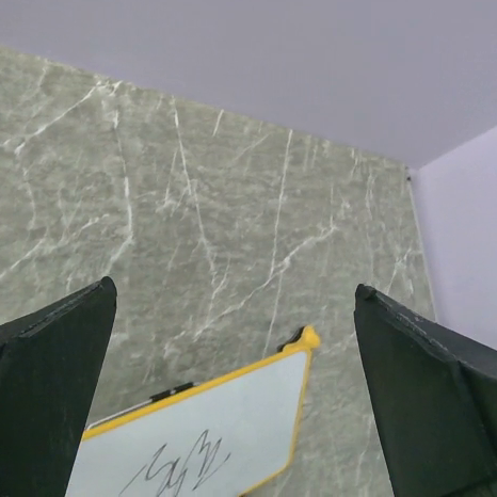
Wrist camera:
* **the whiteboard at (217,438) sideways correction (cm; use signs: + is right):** -3.0
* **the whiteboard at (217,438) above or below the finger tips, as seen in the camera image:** below
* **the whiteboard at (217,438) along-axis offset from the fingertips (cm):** 4.1
